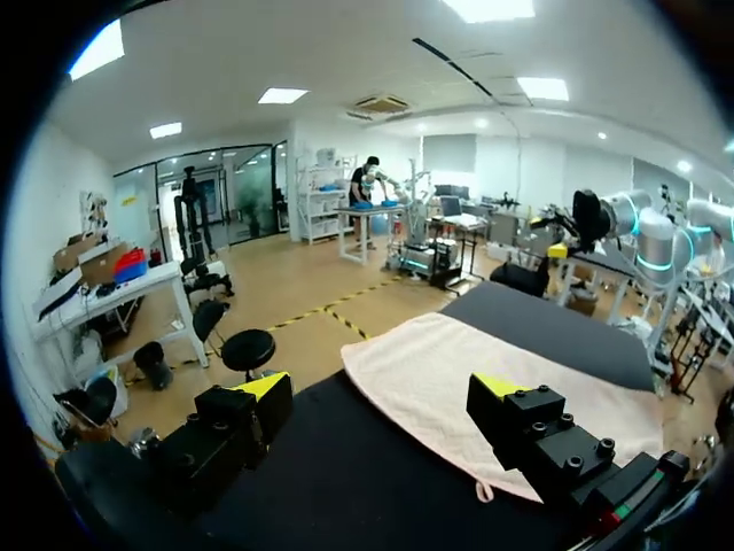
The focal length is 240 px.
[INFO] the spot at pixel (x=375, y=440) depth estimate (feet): 1.0
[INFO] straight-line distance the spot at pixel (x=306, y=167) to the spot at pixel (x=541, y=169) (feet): 13.0
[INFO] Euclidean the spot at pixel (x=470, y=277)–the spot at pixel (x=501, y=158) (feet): 8.7
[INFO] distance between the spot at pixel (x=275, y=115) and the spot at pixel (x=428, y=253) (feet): 10.1
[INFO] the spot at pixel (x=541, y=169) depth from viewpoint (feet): 10.2
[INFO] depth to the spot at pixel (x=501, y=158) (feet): 11.7
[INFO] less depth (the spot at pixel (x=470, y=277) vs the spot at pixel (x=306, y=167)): spot at pixel (x=470, y=277)
